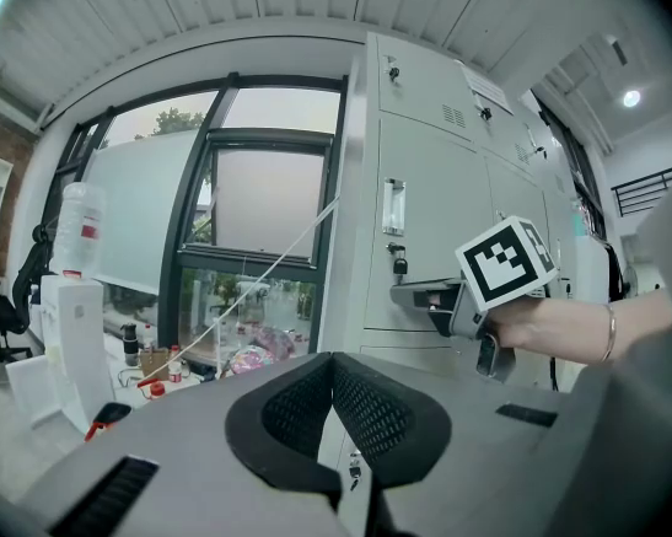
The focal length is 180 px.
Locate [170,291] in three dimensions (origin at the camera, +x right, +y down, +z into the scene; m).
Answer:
(-1.065, 0.157, 0.950)

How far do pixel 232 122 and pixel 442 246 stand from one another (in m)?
1.699

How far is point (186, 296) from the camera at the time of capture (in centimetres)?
107.4

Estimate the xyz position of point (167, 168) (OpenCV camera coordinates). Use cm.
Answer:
(-130.4, -77.2, 102.7)

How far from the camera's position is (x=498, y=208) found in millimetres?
366

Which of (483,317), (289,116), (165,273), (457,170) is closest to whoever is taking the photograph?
(483,317)

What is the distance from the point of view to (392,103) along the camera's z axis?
0.343 meters

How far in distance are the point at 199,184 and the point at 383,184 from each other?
1.315 m

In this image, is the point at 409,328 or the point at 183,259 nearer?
the point at 409,328

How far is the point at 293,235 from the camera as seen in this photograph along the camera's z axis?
1150mm

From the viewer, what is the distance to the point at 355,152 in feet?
1.348

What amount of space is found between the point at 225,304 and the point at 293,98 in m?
1.676

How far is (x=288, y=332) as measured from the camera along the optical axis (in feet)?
3.714

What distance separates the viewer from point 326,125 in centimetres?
118.5

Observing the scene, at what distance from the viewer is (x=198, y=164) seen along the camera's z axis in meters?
0.987

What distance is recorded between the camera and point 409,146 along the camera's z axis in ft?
1.113

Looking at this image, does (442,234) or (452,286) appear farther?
(442,234)

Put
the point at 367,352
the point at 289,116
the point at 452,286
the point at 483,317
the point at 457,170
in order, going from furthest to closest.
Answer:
the point at 289,116
the point at 457,170
the point at 367,352
the point at 452,286
the point at 483,317

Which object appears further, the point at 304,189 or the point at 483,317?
the point at 304,189

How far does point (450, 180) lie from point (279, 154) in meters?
1.205

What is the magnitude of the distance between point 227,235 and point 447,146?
1242 mm

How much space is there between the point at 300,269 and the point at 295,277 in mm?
52

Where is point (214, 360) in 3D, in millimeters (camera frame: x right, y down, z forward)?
(-771, 595, 990)
